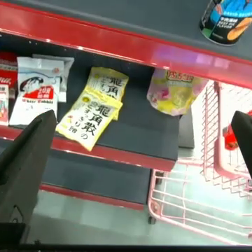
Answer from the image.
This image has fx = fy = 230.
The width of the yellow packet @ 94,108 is 11.9 cm.
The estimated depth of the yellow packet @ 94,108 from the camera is 70.3 cm.
